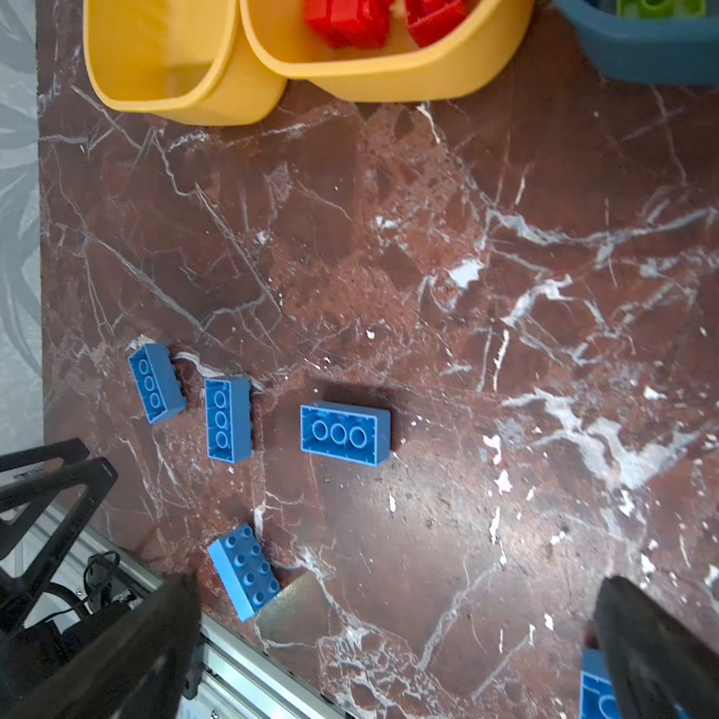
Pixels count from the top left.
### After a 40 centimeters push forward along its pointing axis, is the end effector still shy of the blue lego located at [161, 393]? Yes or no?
No.

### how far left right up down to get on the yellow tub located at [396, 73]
Right: 0.5 centimeters; up: 11.6 centimeters.

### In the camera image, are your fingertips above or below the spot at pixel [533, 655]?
Above.

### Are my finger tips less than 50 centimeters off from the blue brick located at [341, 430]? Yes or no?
Yes.

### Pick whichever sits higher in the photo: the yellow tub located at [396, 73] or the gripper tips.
The yellow tub located at [396, 73].

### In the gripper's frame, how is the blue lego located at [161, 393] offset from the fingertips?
Left: 20.6 centimeters; down: 10.3 centimeters; forward: 25.9 centimeters.

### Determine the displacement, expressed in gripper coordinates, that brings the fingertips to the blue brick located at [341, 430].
Left: 3.3 centimeters; down: 8.2 centimeters; forward: 17.5 centimeters.

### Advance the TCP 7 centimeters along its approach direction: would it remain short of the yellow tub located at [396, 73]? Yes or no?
Yes.

